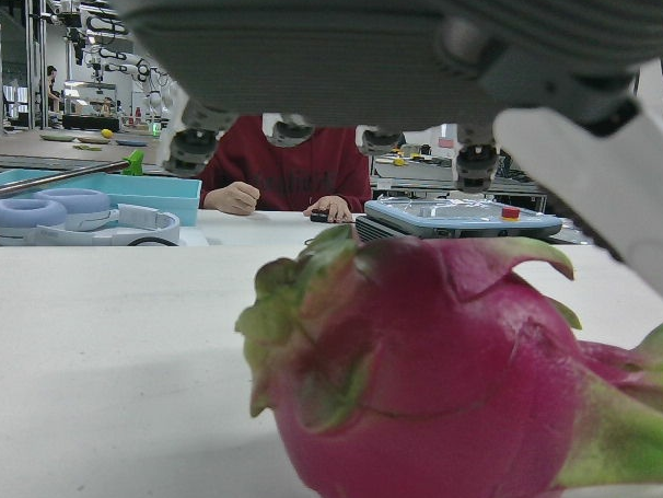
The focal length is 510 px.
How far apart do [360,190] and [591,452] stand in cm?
124.5

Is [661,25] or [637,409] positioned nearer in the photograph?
[661,25]

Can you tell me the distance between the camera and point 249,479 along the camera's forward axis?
0.203 m

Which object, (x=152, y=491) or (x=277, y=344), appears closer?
(x=277, y=344)

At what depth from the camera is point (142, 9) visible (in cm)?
7.5

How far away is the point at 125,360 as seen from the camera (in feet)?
0.945

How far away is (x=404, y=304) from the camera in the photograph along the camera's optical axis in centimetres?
14.1

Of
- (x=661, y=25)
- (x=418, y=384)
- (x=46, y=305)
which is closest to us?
(x=661, y=25)

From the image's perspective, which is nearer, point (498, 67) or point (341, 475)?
point (498, 67)

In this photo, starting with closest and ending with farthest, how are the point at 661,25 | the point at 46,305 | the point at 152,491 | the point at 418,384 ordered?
the point at 661,25 < the point at 418,384 < the point at 152,491 < the point at 46,305

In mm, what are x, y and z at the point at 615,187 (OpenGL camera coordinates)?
(43, 9, -77)

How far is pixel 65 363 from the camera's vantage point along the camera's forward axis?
278 mm

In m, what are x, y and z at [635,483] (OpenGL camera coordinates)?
(0.079, -0.061, -0.132)

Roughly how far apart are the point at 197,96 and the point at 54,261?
16.65 inches

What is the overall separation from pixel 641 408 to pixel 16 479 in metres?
0.215

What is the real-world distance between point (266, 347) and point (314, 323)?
0.017 meters

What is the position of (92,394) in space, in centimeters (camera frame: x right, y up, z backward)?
(-11.9, -7.3, -25.2)

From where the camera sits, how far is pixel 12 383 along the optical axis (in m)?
0.255

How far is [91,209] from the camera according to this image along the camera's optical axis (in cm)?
59.9

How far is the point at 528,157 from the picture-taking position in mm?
84

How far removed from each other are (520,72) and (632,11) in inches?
0.60

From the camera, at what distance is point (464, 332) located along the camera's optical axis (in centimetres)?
13.7

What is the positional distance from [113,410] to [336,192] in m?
1.138
